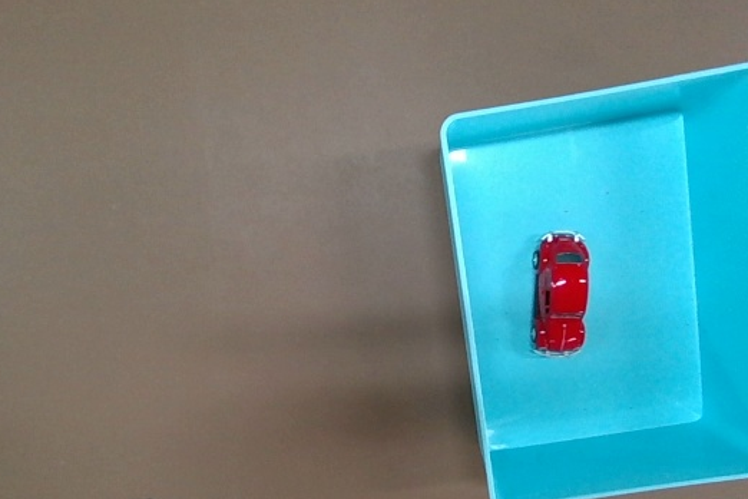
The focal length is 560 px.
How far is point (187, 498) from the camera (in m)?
0.577
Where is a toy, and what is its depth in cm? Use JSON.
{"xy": [562, 297], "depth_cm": 49.0}
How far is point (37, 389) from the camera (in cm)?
56.5
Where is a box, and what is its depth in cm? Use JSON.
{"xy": [730, 288], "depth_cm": 47.1}
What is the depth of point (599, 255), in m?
0.521
